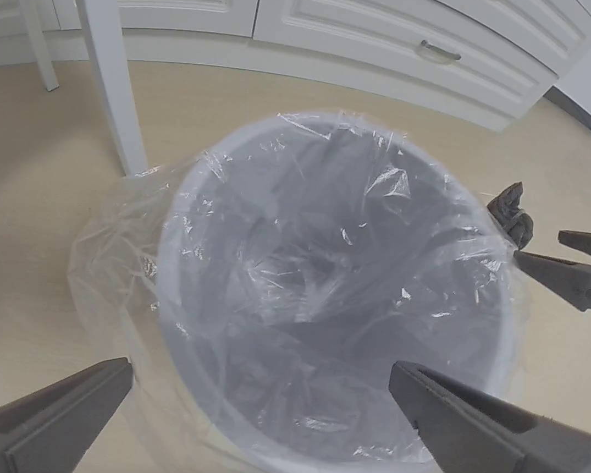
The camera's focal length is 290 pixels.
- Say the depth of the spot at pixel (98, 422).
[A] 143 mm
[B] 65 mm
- [B]
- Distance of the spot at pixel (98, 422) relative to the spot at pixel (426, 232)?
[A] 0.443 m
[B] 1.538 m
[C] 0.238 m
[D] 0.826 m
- [C]
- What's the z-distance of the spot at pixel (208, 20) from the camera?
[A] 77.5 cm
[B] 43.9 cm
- [B]
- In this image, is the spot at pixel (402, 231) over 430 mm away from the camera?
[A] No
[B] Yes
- [A]
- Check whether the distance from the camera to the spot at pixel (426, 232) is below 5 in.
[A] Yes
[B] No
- [B]
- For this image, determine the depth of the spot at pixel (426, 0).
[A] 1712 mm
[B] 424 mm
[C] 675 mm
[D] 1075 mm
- [B]
